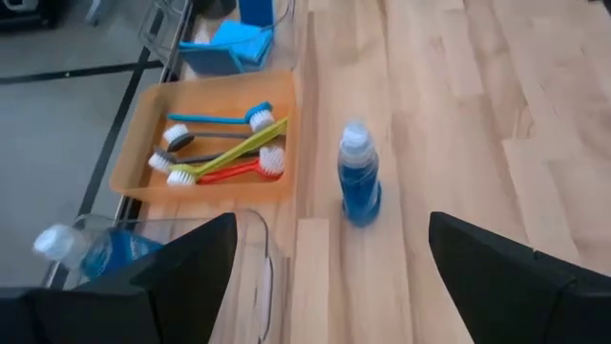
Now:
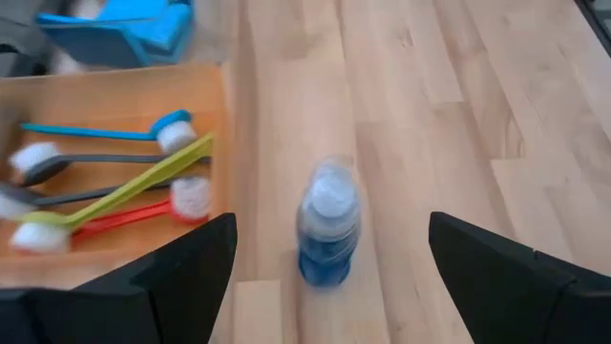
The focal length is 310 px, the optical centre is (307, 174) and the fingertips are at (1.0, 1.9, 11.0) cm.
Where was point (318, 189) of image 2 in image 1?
[346, 135]
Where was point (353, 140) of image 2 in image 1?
[389, 124]
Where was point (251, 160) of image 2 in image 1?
[312, 137]
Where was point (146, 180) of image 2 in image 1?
[241, 149]
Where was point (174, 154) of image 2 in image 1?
[259, 132]
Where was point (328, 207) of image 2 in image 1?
[351, 145]
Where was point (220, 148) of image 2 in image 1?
[291, 128]
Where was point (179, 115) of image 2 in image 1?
[264, 106]
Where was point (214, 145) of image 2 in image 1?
[287, 126]
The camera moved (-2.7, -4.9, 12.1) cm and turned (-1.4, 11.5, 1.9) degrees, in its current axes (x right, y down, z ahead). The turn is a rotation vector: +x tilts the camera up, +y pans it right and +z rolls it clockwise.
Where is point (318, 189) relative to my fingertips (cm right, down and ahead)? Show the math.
Match in image 1: (346, 135)
Lens distortion: small
Corrected for the turn = (346, 135) rotated by (1.4, -11.5, -1.9) degrees = (282, 127)
Parallax in y = 127 - 189 = -62 px
Pixels from centre = 127 - 174 = -47 px
Depth = (focal length · move down - pixels from centre · move ahead) / parallax = (310 · (-4.9) - (-47) · 12.1) / (-62) = (-1519 - (-568.7)) / (-62) = -950.3 / (-62) = 15.3 cm
Right of the camera = (x - centre x) · depth / focal length = (318 - 307) · 15.3 / 310 = 0.5 cm
Down from the camera = (y - centre y) · depth / focal length = (189 - 174) · 15.3 / 310 = 0.7 cm
From the fingertips = (right, down, depth) - fingertips = (0.5, 0.7, 15.3) - (1.0, 1.9, 11.0) = (-0.5, -1.2, 4.3) cm
If I closed now, would that point be between the fingertips? no
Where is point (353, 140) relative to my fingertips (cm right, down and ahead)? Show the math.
Match in image 1: (389, 124)
Lens distortion: small
Corrected for the turn = (389, 124) rotated by (1.4, -11.5, -1.9) degrees = (323, 116)
Parallax in x = 323 - 353 = -30 px
Pixels from centre = 323 - 307 = 16 px
Depth = (focal length · move right - pixels from centre · move ahead) / parallax = (310 · (-2.7) - 16 · 12.1) / (-30) = (-837 - 193.6) / (-30) = -1030.6 / (-30) = 34.4 cm
Right of the camera = (x - centre x) · depth / focal length = (353 - 307) · 34.4 / 310 = 5.1 cm
Down from the camera = (y - centre y) · depth / focal length = (140 - 174) · 34.4 / 310 = -3.8 cm
From the fingertips = (right, down, depth) - fingertips = (5.1, -3.8, 34.4) - (1.0, 1.9, 11.0) = (4.1, -5.7, 23.4) cm
If I closed now, would that point be between the fingertips? no
